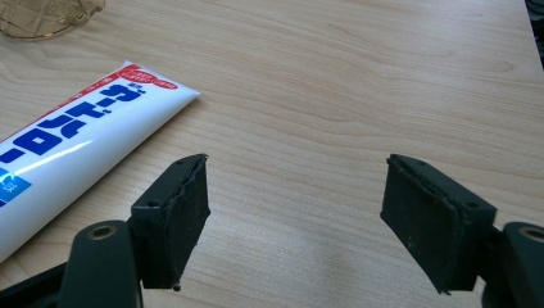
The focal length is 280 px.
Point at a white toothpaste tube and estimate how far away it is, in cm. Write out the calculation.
Location: (59, 154)
Endpoints: (46, 114), (99, 176)
Span in pixels = √((99 - 46)² + (176 - 114)²) = 82 px
True span ≈ 4.1 cm
Depth = focal length · true span / span in pixels = 280 · 4.1 / 82 = 14.0 cm
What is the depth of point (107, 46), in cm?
20.9
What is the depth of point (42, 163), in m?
0.12
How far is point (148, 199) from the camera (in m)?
0.07
